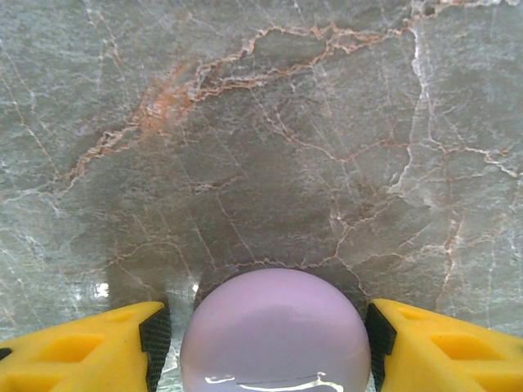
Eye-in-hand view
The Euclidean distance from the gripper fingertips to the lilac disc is 1.9 cm.
